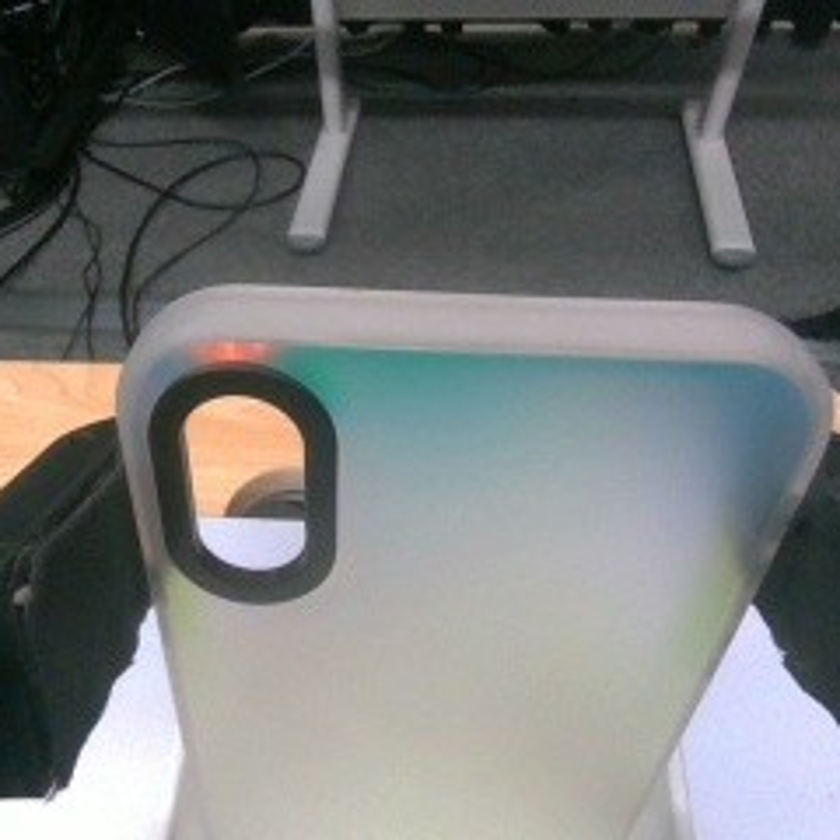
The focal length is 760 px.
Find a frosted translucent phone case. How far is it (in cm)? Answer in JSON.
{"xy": [439, 687], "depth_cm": 9.3}
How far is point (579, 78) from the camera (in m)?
1.707
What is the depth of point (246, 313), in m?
0.070
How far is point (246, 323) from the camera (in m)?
0.069
